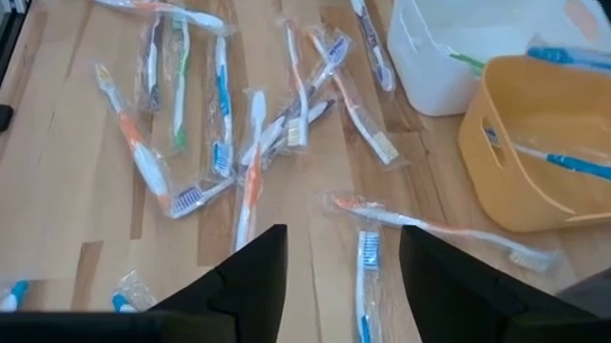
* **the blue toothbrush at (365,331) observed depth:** 26.2 cm.
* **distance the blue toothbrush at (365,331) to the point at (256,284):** 22.1 cm.
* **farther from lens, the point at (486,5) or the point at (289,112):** The point at (486,5).
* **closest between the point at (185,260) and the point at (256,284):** The point at (256,284).
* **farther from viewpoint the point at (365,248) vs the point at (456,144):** The point at (456,144).
